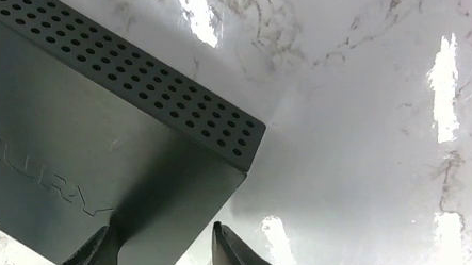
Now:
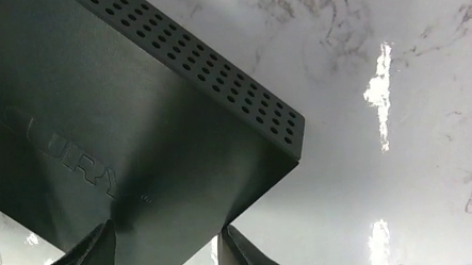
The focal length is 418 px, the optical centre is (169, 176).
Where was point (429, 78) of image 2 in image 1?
[370, 70]
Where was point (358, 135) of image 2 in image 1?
[310, 135]
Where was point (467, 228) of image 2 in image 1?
[446, 228]
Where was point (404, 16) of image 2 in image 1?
[329, 8]
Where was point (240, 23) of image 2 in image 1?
[173, 31]
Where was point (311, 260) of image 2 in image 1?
out of view
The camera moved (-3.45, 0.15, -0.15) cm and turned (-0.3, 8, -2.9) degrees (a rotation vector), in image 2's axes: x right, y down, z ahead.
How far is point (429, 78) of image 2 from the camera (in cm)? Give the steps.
Same point in image 1: (370, 70)
Lens distortion: small
Without the rotation = (370, 70) rotated by (0.3, -8, 2.9) degrees = (307, 82)
Disparity in x = 307 - 429 = -122 px
Pixels from centre = 307 - 169 = 138 px
Depth = (focal length · move right - pixels from centre · move ahead) / disparity = (418 · (-3.45) - 138 · (-0.15)) / (-122) = (-1442.1 - (-20.7)) / (-122) = -1421.4 / (-122) = 11.7 cm
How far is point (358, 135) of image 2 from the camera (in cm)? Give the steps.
Same point in image 1: (310, 135)
Lens distortion: small
Without the rotation = (310, 135) rotated by (0.3, -8, 2.9) degrees = (249, 140)
Disparity in x = 249 - 358 = -109 px
Pixels from centre = 249 - 169 = 80 px
Depth = (focal length · move right - pixels from centre · move ahead) / disparity = (418 · (-3.45) - 80 · (-0.15)) / (-109) = (-1442.1 - (-12)) / (-109) = -1430.1 / (-109) = 13.1 cm
